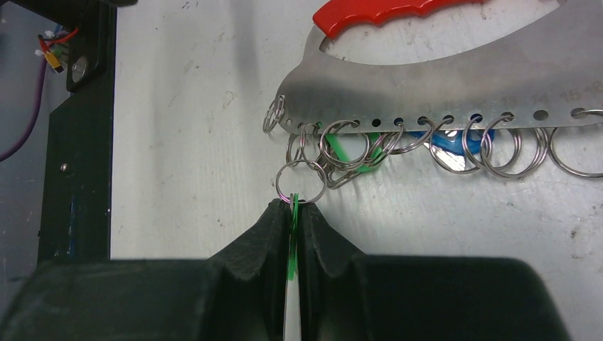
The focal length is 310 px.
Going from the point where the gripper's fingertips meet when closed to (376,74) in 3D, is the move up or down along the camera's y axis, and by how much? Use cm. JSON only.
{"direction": "up", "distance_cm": 6.5}

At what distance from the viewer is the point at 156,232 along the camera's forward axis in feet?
0.745

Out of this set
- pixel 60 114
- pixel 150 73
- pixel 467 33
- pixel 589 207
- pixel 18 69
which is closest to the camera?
pixel 589 207

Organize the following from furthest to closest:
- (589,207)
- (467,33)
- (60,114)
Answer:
(60,114), (467,33), (589,207)

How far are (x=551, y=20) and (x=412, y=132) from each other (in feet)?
0.219

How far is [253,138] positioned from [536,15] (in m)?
0.149

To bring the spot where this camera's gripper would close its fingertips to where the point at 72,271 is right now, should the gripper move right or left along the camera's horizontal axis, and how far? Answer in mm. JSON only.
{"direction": "left", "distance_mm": 21}

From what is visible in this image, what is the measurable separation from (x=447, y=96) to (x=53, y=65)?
1.480ft

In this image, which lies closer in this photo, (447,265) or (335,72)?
(447,265)

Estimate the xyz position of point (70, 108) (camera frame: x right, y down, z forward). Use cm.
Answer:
(-25.6, -6.9, 34.2)

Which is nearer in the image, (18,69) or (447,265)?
(447,265)

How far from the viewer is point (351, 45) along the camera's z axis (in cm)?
16.7

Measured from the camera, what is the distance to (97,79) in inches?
12.74

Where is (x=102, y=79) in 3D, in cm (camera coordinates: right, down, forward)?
(-20.4, -9.4, 31.7)

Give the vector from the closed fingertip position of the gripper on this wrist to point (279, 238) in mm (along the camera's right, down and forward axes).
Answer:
(-4, 5, -44)

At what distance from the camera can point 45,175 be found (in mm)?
346

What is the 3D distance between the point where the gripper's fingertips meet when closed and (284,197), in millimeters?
21

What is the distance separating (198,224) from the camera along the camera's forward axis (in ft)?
0.674

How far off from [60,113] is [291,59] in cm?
32.1

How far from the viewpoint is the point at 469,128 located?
121 mm

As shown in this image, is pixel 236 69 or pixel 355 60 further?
pixel 236 69

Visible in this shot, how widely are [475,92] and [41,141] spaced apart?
1.502ft

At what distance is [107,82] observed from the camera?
31.1 centimetres

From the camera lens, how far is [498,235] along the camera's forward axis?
11.7 centimetres

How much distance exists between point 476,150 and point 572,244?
45 mm

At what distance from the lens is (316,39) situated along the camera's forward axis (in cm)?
17.8

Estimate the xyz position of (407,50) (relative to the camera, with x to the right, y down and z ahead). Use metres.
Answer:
(0.053, -0.058, 0.149)
